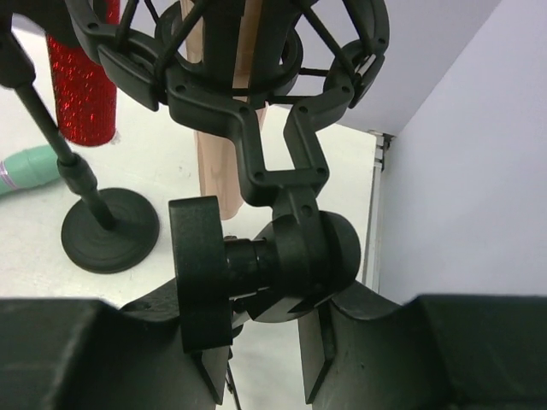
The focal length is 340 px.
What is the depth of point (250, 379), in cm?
35.5
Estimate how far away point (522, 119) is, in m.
0.296
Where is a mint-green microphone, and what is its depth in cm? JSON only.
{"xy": [29, 168], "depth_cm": 39.0}
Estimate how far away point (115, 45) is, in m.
0.121
